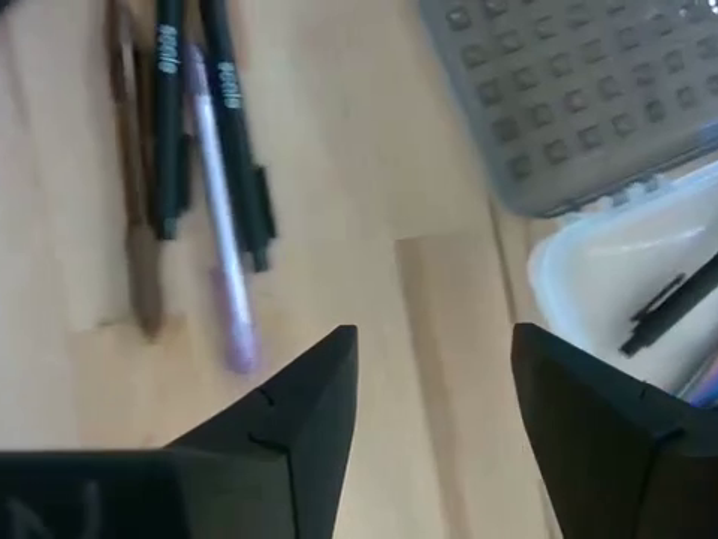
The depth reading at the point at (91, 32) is 203 mm.
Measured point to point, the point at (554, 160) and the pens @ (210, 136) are 144 mm apart.
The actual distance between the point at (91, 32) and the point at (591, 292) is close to 232 mm.
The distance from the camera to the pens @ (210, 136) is 199 mm.
